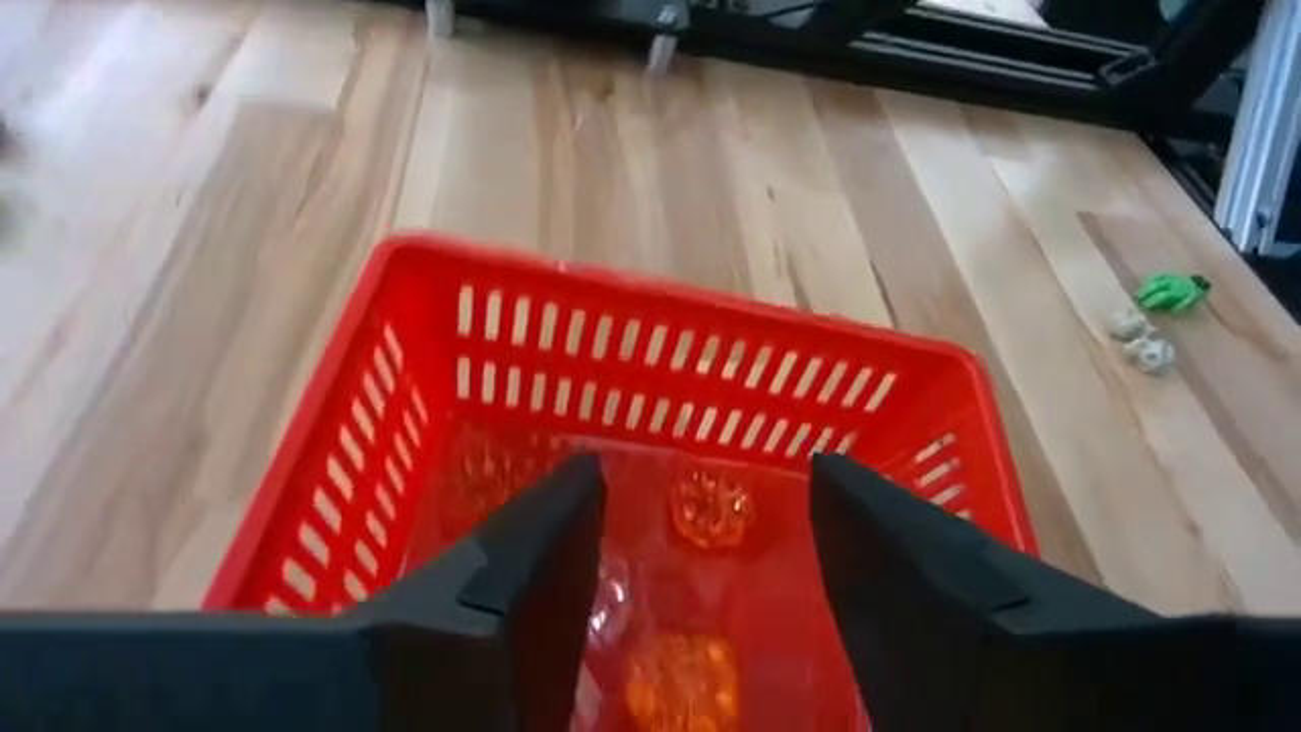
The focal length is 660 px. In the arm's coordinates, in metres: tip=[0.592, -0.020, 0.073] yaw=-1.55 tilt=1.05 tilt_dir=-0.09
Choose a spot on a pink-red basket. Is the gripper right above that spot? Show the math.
Pink-red basket: at (407, 430)
Spot straight below the gripper: (640, 633)
Offset right in the image ~ -0.062 m
Offset up in the image ~ 0.038 m
Image right, in the arm's axes = (cos(yaw), sin(yaw)) = (cos(-1.55), sin(-1.55)) = (0.021, -1.000)
Image up, in the arm's axes = (-sin(yaw), cos(yaw)) = (1.000, 0.021)
Move = offset right * image right + offset up * image up = -0.062 * (0.021, -1.000) + 0.038 * (1.000, 0.021) = (0.037, 0.063) m
Target = tip + move = (0.592, -0.020) + (0.037, 0.063) = (0.629, 0.043) m
Distance to move = sqrt(0.037**2 + 0.063**2) = 0.073 m
Lined up (within 0.02 m)? 0.073 >= 0.02, so no
